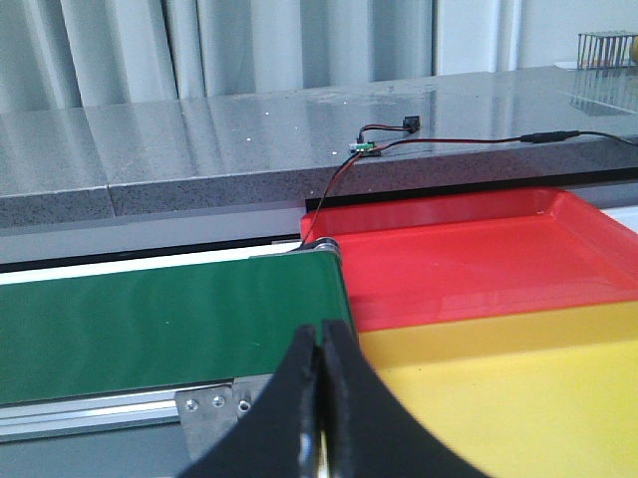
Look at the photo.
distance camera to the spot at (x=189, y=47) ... 1.164 metres
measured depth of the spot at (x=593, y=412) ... 0.329 metres
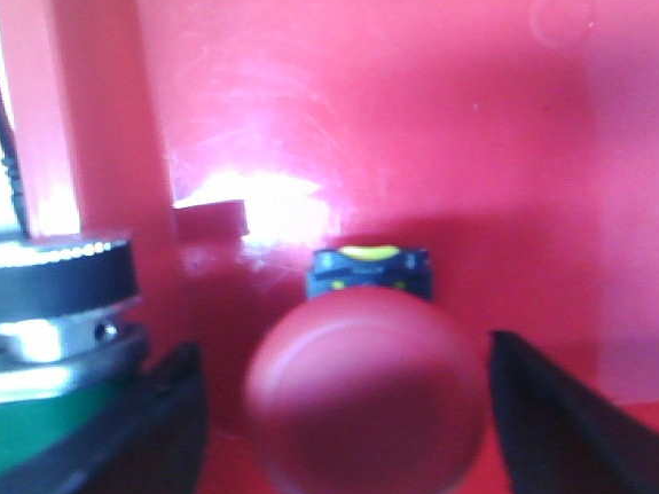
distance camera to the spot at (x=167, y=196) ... 0.163 metres
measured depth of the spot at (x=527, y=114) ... 0.157 metres
